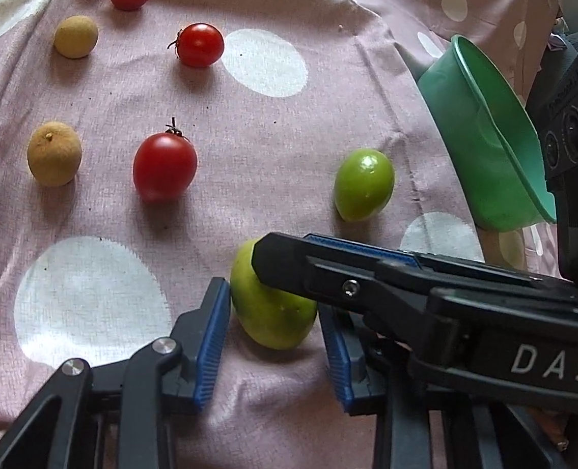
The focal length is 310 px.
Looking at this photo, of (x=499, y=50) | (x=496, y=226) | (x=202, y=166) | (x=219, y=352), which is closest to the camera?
(x=219, y=352)

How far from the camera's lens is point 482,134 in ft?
0.61

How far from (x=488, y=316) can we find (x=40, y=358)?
13.2 centimetres

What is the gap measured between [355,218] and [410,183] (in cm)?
6.4

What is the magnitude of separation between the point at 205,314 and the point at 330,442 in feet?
0.27

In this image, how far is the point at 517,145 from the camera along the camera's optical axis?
0.30 metres

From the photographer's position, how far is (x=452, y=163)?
0.680 feet

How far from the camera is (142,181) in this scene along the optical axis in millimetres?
116

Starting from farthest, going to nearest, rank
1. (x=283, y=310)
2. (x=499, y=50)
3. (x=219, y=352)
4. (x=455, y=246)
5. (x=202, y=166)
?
(x=499, y=50) > (x=455, y=246) > (x=202, y=166) > (x=283, y=310) > (x=219, y=352)

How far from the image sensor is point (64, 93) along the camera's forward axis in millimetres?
119

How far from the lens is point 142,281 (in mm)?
119

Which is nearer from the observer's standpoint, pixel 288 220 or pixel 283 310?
pixel 283 310

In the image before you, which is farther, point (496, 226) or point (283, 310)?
point (496, 226)

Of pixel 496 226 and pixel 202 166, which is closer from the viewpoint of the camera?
pixel 202 166

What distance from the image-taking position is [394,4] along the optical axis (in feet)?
1.22

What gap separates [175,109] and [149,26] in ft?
0.25

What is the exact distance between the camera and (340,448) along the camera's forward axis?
0.12 meters

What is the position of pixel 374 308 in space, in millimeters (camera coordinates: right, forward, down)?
(22, 78, 20)

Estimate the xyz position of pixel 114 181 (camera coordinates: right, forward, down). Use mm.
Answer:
(-79, 124, -23)

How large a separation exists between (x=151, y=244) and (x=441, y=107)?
0.23 metres

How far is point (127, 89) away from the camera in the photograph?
0.14m

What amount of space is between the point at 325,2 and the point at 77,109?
0.22 meters

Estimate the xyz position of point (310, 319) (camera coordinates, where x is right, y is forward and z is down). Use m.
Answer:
(0.009, 0.120, 0.034)
